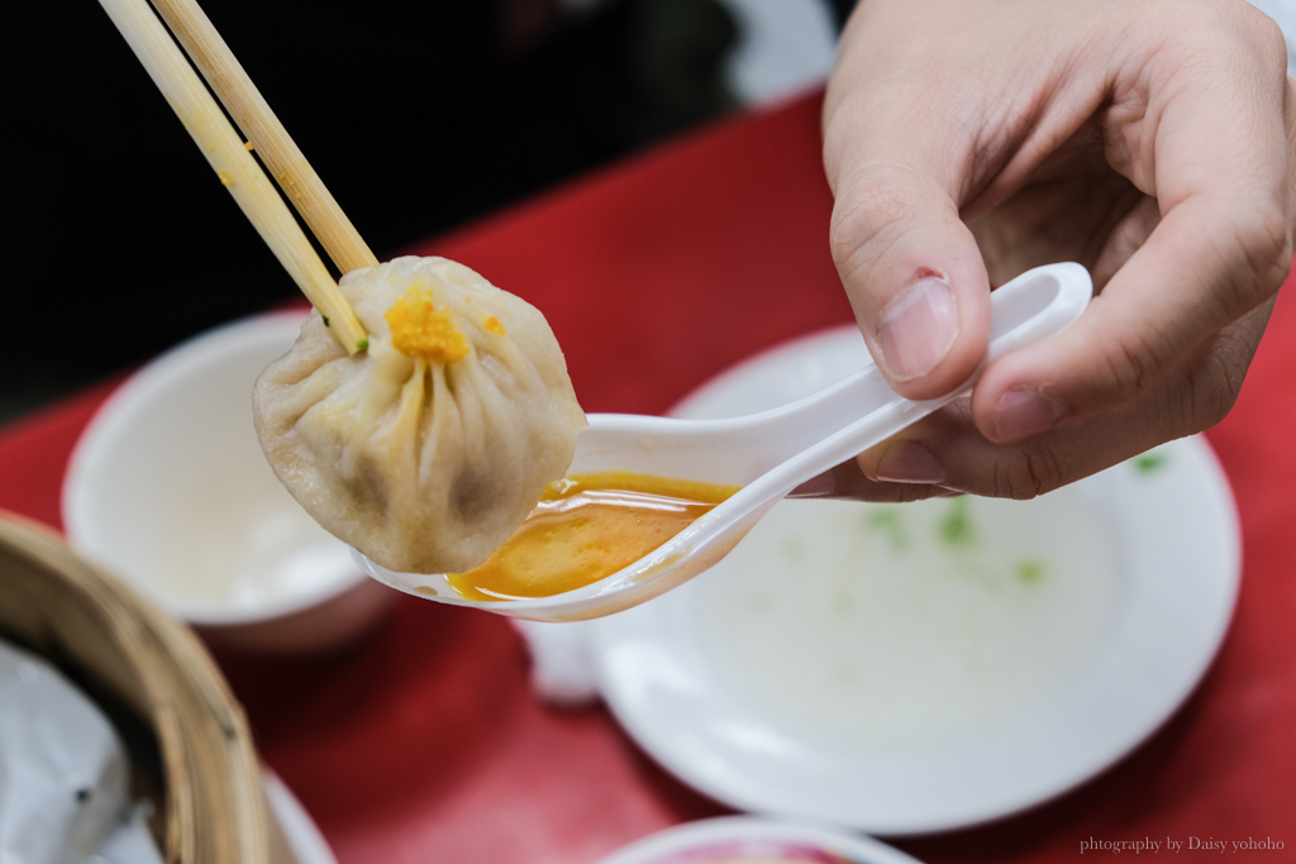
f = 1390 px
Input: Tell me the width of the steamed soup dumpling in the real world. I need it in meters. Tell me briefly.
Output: Maybe 0.050 m.
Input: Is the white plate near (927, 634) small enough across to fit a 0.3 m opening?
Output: Yes
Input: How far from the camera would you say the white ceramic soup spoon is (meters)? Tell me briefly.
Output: Depth: 0.254 m.
